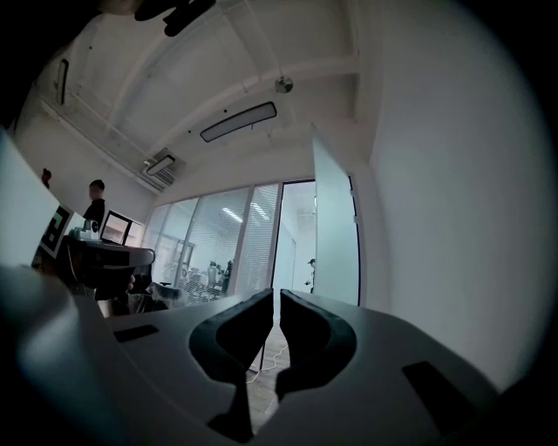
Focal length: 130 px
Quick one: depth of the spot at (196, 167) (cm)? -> 291
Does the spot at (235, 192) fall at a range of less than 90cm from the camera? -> nope
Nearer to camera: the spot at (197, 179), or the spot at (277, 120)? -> spot at (277, 120)
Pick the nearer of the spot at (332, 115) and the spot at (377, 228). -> spot at (377, 228)
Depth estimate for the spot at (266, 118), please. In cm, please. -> 137
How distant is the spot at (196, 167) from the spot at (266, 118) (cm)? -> 248
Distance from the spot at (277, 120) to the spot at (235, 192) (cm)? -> 164
